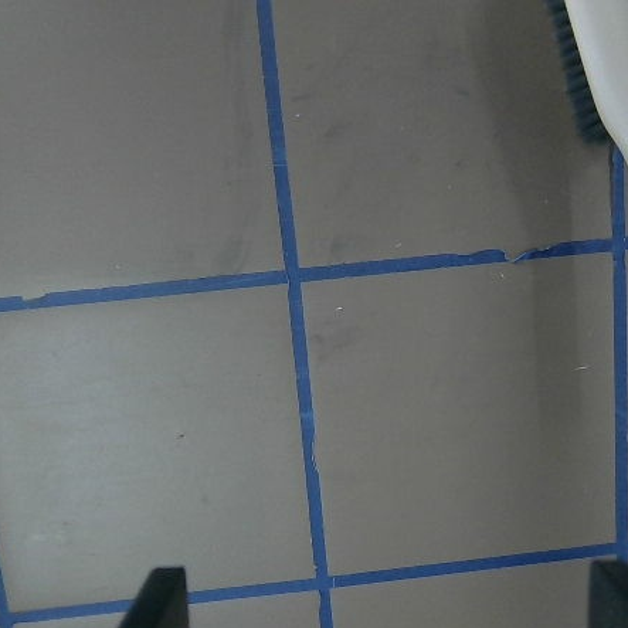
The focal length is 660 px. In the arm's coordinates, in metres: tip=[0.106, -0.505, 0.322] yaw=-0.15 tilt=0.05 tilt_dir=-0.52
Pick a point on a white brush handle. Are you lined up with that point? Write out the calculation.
White brush handle: at (606, 24)
Spot straight below the gripper: (333, 371)
Error right in the picture: about 0.168 m
Error up in the picture: about 0.223 m
Picture right, in the arm's axes = (cos(yaw), sin(yaw)) = (cos(-0.15), sin(-0.15)) = (0.989, -0.149)
Picture up, in the arm's axes = (-sin(yaw), cos(yaw)) = (0.149, 0.989)
Move = error right * picture right + error up * picture up = 0.168 * (0.989, -0.149) + 0.223 * (0.149, 0.989) = (0.199, 0.196) m
New position = tip + move = (0.106, -0.505) + (0.199, 0.196) = (0.305, -0.309) m
Distance to move = sqrt(0.199^2 + 0.196^2) = 0.279 m
Lined up (within 0.02 m)? 0.279 >= 0.02, so no
